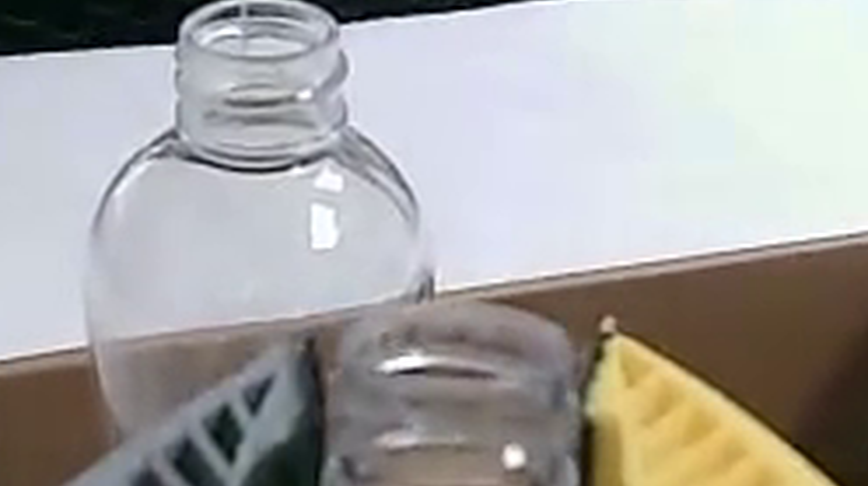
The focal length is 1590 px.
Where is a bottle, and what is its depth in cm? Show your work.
Position in the image: (264, 211)
Edges: (87, 256), (358, 132)
Size in pixels = sqrt((358 - 87)^2 + (256 - 132)^2) = 298 px
Physical size ≈ 3.5 cm
Depth = focal length * physical size / size in pixels = 1590 * 3.5 / 298 = 18.7 cm
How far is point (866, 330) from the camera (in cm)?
25.7
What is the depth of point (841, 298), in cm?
25.4
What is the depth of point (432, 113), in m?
0.361
